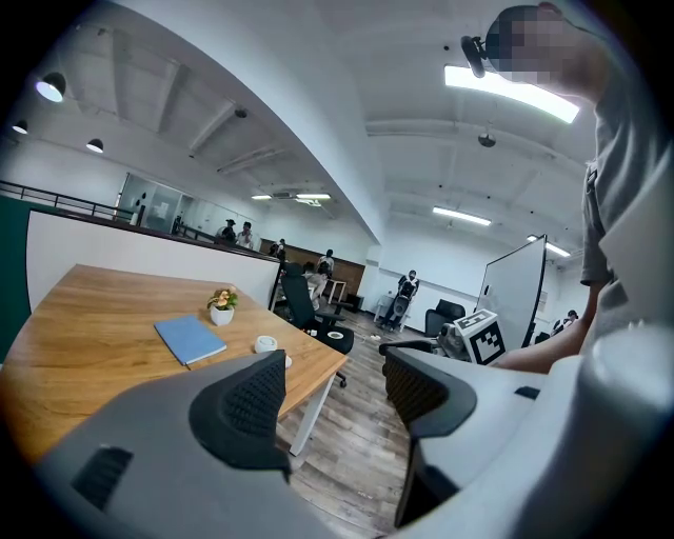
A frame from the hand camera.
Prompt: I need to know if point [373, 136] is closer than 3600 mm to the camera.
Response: yep

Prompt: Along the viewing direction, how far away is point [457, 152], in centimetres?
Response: 188.6 cm

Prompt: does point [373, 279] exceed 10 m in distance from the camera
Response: nope

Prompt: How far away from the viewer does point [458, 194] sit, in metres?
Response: 2.794 m

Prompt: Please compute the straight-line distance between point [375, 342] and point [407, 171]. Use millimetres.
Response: 3521 mm

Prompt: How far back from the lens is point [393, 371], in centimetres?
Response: 8.1 cm

